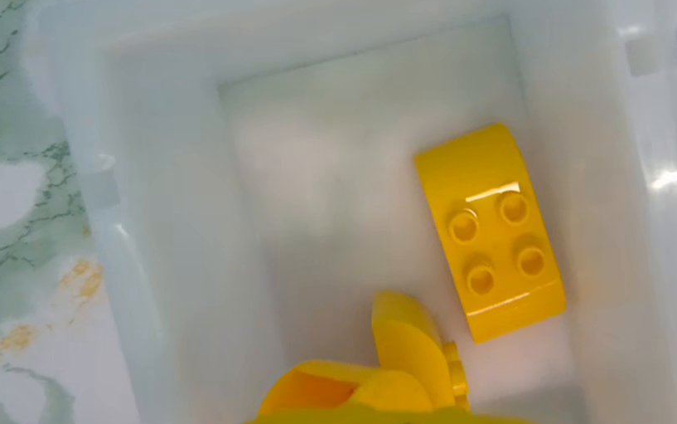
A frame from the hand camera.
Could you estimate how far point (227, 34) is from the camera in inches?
~4.7 inches
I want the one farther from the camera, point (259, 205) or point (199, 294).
point (259, 205)
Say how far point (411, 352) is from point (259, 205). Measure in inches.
~2.7 inches
